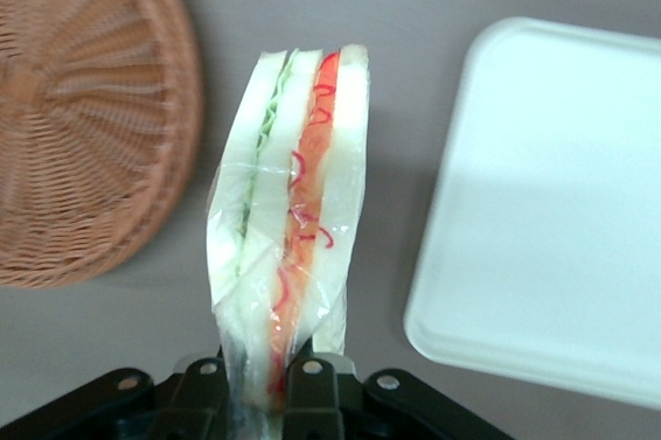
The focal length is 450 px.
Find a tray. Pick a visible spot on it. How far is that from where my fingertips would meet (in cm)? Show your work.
Where the fingertips would meet: pixel (274, 332), depth ≈ 16.3 cm
Tray: pixel (562, 217), depth ≈ 33.8 cm
Ahead = object depth − fingertip depth = 33.8 − 16.3 = 17.5 cm
Right of the fingertips ≈ 20.3 cm
Down from the fingertips ≈ -2.9 cm
Total distance = √(ahead² + right² + down²) = √(17.5² + 20.3² + (-2.9)²) = 27.0 cm
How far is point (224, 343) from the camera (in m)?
0.13
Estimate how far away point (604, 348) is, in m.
0.36
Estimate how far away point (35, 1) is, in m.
0.33
